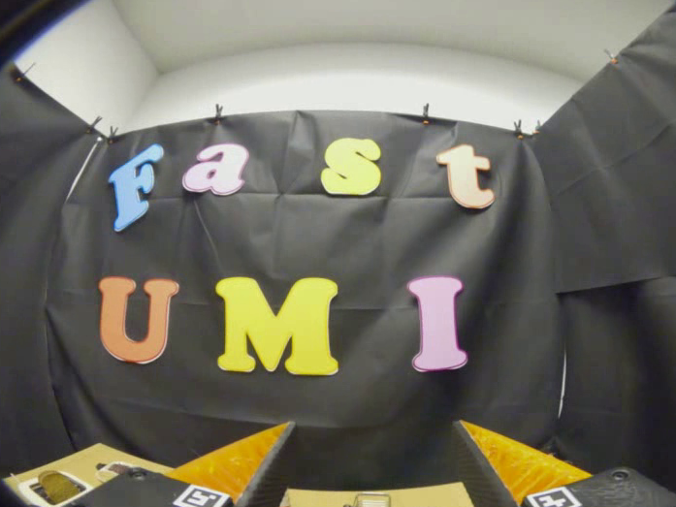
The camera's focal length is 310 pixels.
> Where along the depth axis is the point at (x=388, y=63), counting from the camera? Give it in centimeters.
~122.3 centimetres
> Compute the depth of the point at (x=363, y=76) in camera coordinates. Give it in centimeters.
~118.4 centimetres
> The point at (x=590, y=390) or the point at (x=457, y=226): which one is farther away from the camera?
the point at (x=457, y=226)
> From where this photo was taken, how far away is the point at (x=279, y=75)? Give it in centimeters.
~120.6 centimetres
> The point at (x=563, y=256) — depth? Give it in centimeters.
~80.9 centimetres
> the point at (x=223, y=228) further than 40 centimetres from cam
yes
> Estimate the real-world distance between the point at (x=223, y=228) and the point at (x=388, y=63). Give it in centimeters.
~115.4 centimetres
